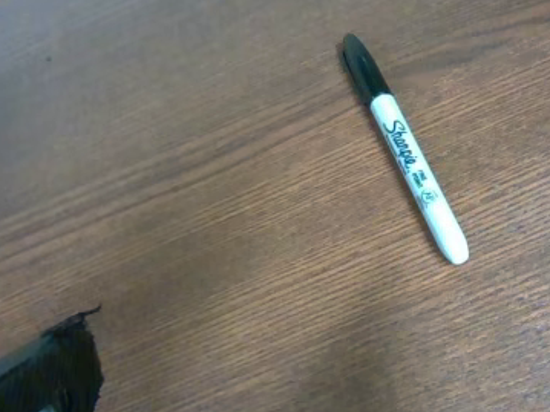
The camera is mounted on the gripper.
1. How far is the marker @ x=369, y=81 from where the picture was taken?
241 mm
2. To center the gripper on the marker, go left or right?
right
